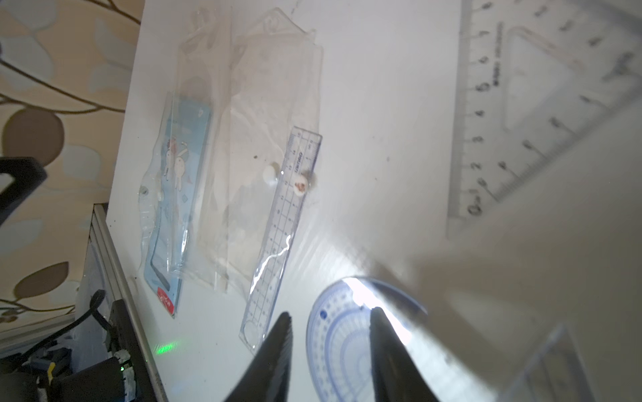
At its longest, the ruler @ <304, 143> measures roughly 159 millimeters.
